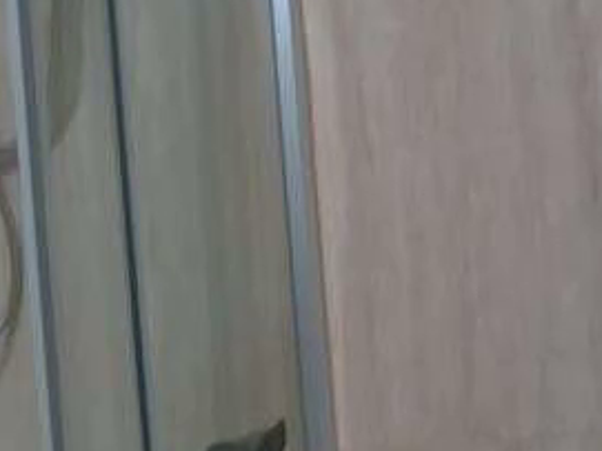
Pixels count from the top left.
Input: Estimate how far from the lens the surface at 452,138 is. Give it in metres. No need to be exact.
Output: 0.91 m.
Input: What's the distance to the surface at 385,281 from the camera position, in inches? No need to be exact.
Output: 37 in.
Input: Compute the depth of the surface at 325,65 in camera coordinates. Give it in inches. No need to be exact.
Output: 38 in.
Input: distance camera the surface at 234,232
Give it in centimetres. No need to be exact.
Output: 82 cm.
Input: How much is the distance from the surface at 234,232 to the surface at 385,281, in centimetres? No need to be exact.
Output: 22 cm.
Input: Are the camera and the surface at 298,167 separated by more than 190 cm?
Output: No.
